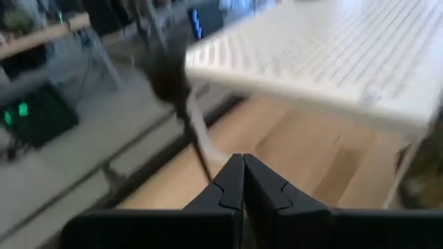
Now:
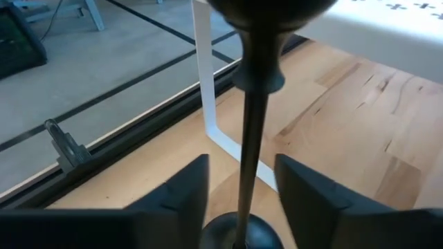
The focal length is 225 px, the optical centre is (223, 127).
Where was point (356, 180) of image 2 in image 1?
[312, 167]
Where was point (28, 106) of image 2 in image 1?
[69, 164]
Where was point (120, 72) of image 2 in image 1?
[141, 121]
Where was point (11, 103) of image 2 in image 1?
[55, 164]
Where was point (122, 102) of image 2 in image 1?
[147, 147]
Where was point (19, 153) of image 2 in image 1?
[66, 206]
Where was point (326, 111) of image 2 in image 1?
[292, 122]
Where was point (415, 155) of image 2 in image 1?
[357, 142]
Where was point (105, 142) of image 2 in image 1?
[136, 171]
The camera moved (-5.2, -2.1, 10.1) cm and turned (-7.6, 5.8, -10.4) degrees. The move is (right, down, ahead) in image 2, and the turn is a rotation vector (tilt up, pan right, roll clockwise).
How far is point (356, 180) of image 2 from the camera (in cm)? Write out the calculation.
Same point in image 1: (312, 167)
Lens distortion: small
Without the rotation = (312, 167) rotated by (7.6, -5.8, 10.4) degrees = (280, 149)
Shift in x = 280 - 356 = -76 px
Pixels from centre = 280 - 223 = 57 px
Depth = (focal length * move right - pixels from centre * move ahead) / shift = (225 * (-5.2) - 57 * 10.1) / (-76) = (-1170 - 575.7) / (-76) = -1745.7 / (-76) = 23.0 cm
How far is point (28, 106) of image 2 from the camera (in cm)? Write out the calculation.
Same point in image 1: (69, 164)
Lens distortion: small
Without the rotation = (69, 164) rotated by (7.6, -5.8, 10.4) degrees = (32, 103)
Shift in x = 32 - 28 = 4 px, too small to triangulate
Estimated depth ≈ 159.3 cm
